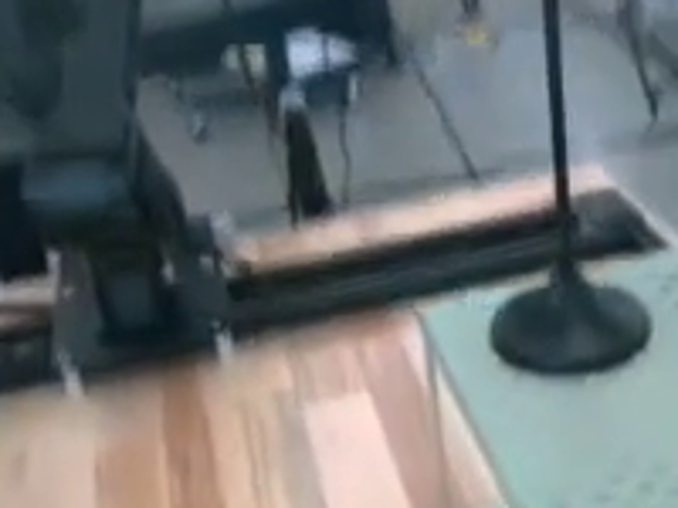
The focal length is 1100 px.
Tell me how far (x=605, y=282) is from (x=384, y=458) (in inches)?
7.86

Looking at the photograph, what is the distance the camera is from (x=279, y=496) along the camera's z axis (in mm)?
622

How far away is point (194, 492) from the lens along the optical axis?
0.638 m

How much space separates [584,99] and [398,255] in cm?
288.6

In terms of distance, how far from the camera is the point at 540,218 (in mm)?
859

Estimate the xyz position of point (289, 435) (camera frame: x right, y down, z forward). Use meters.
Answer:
(-0.029, 0.113, 0.677)

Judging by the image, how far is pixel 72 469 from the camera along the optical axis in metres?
0.681

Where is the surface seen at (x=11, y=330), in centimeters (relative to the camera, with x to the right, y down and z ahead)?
(-23.3, 5.7, 81.7)

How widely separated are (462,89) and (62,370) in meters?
3.167

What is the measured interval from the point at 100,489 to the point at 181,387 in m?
0.110

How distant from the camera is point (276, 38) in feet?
3.845

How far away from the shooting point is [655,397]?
41.4 centimetres

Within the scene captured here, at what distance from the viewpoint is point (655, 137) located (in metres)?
3.248

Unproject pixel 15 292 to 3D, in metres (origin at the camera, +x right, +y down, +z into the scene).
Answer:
(-0.256, 0.034, 0.913)

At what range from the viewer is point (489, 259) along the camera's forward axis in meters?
0.816

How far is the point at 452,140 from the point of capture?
341.3cm
